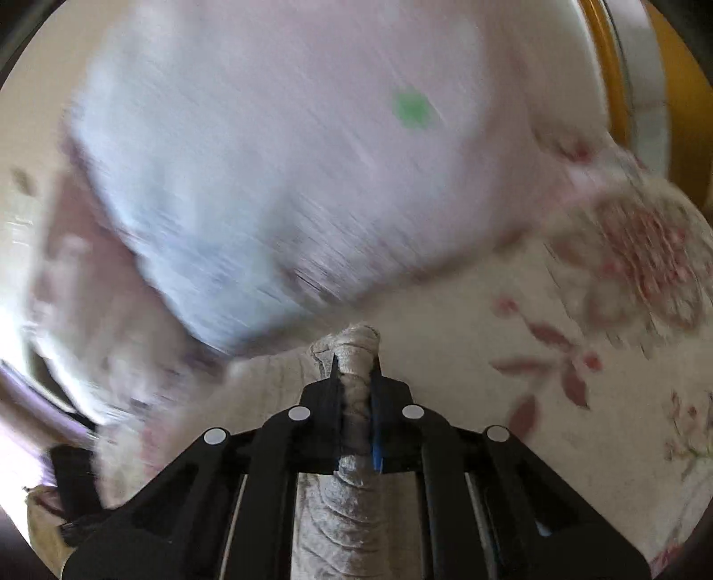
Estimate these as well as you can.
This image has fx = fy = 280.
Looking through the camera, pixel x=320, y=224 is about 0.191 m away.
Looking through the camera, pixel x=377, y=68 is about 0.123 m away.
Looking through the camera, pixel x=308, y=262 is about 0.216 m away.
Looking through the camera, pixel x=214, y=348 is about 0.298 m away.
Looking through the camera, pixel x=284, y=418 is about 0.076 m away.
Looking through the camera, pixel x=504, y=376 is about 0.149 m away.
